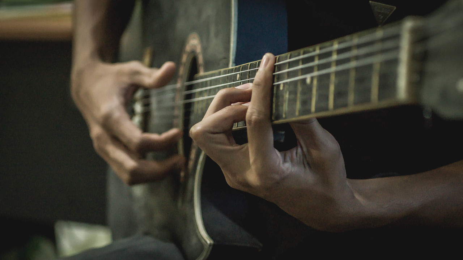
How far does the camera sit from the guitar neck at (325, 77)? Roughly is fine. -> approximately 59 centimeters
